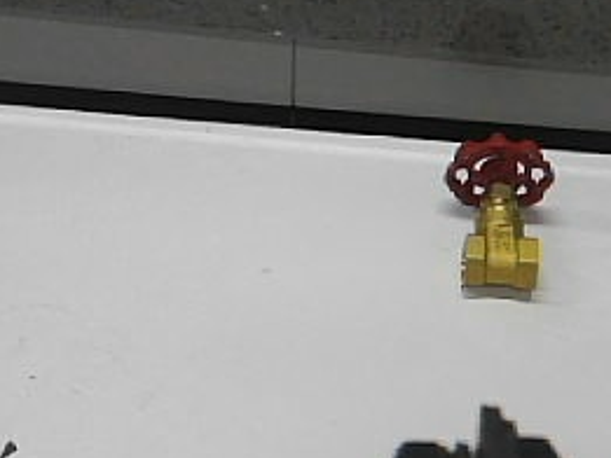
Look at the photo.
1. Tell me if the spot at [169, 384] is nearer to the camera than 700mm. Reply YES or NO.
YES
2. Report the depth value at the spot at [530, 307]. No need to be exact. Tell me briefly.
Depth: 512mm.
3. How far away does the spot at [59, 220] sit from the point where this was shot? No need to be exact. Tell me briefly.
Depth: 555mm.
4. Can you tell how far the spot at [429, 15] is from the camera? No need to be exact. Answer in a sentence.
It's about 563mm away.
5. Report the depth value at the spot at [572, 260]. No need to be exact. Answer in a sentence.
It's about 537mm away.
